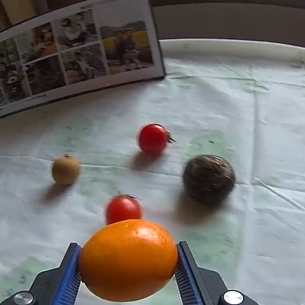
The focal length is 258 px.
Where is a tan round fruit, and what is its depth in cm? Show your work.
Location: (66, 169)
Edges: (62, 186), (68, 155)
Apparent size = sqrt((68 - 62)**2 + (186 - 155)**2) = 32 px
Actual size ~ 2.8 cm
Distance = focal length * actual size / apparent size = 258 * 2.8 / 32 = 22.6 cm
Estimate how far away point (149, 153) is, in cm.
23.3
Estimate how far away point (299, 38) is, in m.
0.476
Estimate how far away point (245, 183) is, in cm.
18.8
